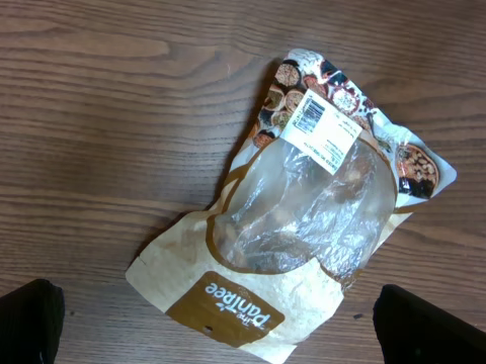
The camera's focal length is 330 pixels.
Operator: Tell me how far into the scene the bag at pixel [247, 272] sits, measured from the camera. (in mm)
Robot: Around 221 millimeters.
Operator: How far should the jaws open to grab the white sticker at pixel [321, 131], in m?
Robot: Around 0.044 meters.
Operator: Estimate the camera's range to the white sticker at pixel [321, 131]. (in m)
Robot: Around 0.216 meters.
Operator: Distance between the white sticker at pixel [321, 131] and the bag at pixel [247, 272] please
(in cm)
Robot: Around 10.6 centimeters.
